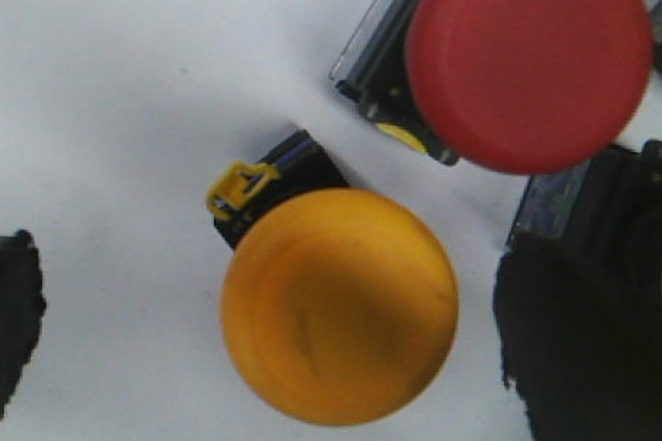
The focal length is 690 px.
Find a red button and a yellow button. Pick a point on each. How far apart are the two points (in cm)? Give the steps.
Red button: pixel (530, 41), depth ~ 10.8 cm
Yellow button: pixel (338, 295), depth ~ 11.1 cm
Offset in the image plane ~ 5.0 cm
Depth offset = 11.1 - 10.8 = 0.3 cm
Total distance = sqrt(offset in the image plane**2 + depth offset**2) = sqrt(5.0**2 + 0.3**2) = 5.0 cm
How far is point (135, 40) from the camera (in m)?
0.176
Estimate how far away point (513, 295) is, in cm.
10.4
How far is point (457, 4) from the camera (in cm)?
10.7
